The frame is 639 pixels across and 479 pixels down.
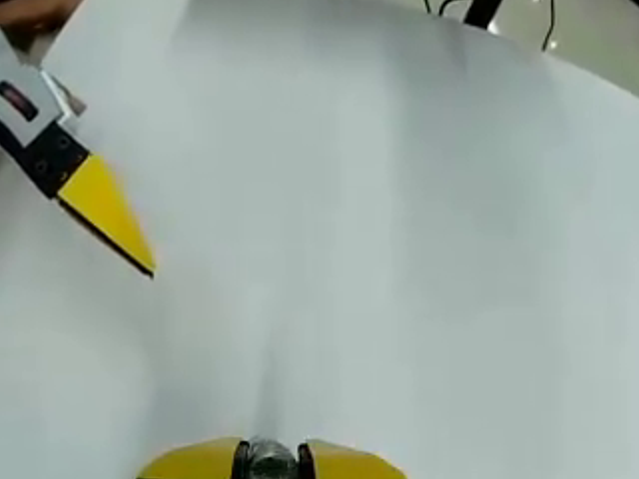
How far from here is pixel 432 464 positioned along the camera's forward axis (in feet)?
0.627

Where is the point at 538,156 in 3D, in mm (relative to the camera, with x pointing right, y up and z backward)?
(175, 66, -301)

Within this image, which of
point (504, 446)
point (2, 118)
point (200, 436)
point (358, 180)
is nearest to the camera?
point (2, 118)

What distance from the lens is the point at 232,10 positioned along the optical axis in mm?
316

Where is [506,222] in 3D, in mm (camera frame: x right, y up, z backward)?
(126, 12, -265)

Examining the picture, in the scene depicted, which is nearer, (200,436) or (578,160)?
(200,436)

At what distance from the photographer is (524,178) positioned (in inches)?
11.29

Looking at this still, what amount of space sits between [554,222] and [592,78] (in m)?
0.244

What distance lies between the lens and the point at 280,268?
22.3cm

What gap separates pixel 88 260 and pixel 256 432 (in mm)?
128

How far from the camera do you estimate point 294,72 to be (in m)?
0.291

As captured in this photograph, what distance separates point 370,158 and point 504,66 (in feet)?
0.648

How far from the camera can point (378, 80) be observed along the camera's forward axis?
301mm

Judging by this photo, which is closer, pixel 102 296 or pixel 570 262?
pixel 102 296

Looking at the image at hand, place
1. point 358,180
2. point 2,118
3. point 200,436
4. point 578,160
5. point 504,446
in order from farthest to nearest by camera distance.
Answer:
point 578,160, point 358,180, point 504,446, point 200,436, point 2,118

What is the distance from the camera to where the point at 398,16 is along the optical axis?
349mm

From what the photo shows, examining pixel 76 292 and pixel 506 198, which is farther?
pixel 506 198

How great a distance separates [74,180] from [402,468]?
202 mm

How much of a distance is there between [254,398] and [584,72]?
0.466 meters

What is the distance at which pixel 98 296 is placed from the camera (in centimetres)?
19.8

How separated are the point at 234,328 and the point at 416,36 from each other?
292 mm

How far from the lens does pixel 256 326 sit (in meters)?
0.207

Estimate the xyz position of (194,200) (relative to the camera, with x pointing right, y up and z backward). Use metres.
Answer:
(-0.070, 0.023, -0.232)
